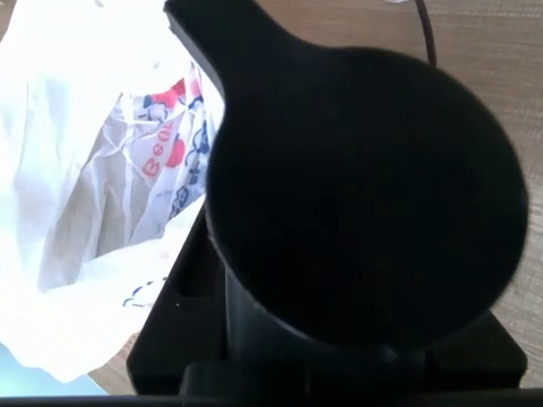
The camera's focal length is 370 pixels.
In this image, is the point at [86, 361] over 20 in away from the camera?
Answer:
Nope.
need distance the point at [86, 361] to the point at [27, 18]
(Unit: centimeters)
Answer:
About 26.0 cm.
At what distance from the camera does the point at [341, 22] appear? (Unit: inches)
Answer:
10.8 in or so.
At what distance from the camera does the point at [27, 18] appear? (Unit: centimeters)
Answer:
About 26.1 cm from the camera.
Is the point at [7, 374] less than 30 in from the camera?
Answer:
Nope.
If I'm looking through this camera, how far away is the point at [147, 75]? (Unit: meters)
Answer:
0.311 m or so.
